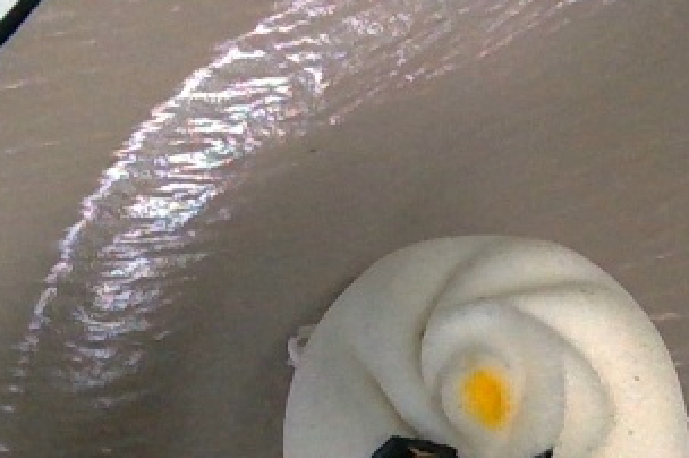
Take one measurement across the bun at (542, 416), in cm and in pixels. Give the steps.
Actual size ≈ 5.3 cm
Endpoints: (283, 452), (683, 398)
Size in pixels = √((683 - 283)² + (452 - 398)²) = 404 px
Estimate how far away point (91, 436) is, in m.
0.15
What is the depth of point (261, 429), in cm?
15.0
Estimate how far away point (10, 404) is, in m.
0.14
